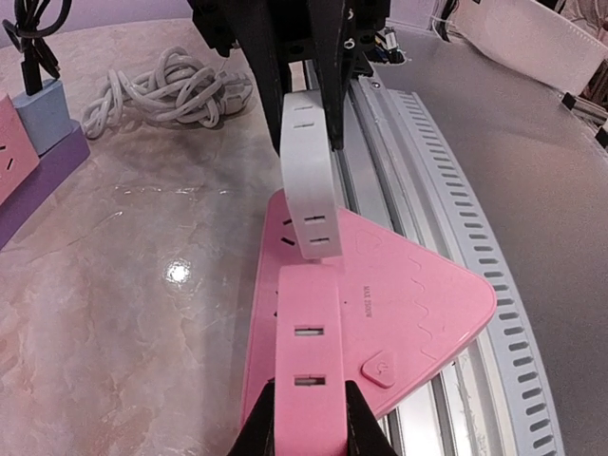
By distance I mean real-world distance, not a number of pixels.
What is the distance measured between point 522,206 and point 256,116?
256mm

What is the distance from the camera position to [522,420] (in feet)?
0.47

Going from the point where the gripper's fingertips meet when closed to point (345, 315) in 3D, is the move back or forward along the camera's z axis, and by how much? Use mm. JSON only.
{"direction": "forward", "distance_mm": 45}

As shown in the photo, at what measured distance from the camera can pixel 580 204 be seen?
0.922 feet

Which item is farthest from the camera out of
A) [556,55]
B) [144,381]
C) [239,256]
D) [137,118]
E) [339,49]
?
[556,55]

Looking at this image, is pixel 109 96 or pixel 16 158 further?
pixel 109 96

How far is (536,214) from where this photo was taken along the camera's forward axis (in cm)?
25.7

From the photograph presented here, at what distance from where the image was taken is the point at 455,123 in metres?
0.33

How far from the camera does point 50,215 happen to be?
0.20m

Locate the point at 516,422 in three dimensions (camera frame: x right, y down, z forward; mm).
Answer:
(122, 111, 144)

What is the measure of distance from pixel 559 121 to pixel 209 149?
0.52m

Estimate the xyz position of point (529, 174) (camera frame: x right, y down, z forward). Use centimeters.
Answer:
(23.6, -5.7, 29.6)

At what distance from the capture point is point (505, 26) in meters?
0.45

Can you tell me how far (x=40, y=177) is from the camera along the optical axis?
0.624 feet

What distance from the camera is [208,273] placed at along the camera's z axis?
18.7cm

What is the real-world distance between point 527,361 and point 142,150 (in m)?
0.32

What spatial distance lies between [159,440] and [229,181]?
6.79 inches

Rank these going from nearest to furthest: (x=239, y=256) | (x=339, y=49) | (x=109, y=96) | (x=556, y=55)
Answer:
(x=339, y=49), (x=239, y=256), (x=109, y=96), (x=556, y=55)

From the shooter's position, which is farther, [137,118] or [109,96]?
[137,118]

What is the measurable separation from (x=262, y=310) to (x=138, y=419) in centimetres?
8.4

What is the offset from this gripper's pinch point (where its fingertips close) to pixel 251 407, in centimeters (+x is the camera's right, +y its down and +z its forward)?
(-2.2, 1.9, 2.4)

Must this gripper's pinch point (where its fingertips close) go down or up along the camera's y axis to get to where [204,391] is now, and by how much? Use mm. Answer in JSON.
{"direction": "down", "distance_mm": 29}

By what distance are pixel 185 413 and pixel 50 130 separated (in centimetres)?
20.9

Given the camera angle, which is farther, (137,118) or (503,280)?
(137,118)

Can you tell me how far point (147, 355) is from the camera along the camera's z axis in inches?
5.95

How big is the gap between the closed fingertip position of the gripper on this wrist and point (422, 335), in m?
0.06

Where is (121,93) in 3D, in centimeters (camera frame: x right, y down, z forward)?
(-15.2, -11.1, 23.3)
